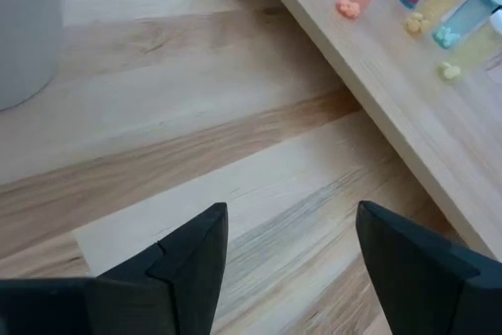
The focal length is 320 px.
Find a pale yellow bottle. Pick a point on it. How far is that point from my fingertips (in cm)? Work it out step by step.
Where the fingertips would meet: at (292, 216), depth ≈ 11.0 cm
Pale yellow bottle: at (501, 30), depth ≈ 23.9 cm
Ahead = object depth - fingertip depth = 23.9 - 11.0 = 12.9 cm
Right of the fingertips ≈ 17.1 cm
Down from the fingertips ≈ -11.8 cm
Total distance = √(ahead² + right² + down²) = √(12.9² + 17.1² + (-11.8)²) = 24.5 cm
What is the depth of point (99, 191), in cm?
16.9
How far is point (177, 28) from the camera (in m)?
0.246
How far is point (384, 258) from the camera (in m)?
0.086
